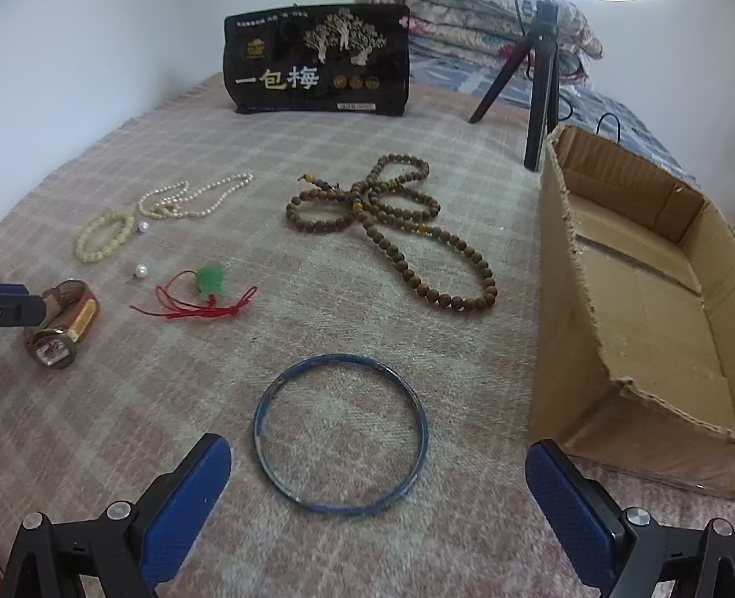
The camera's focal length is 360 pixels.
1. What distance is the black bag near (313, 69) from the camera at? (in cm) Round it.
37 centimeters
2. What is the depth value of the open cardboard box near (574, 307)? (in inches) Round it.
4 inches
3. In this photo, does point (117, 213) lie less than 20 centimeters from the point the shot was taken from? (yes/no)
no
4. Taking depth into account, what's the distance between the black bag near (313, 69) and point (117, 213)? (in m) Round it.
0.28 meters
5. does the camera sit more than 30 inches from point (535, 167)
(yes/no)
no
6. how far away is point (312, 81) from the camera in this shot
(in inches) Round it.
15 inches
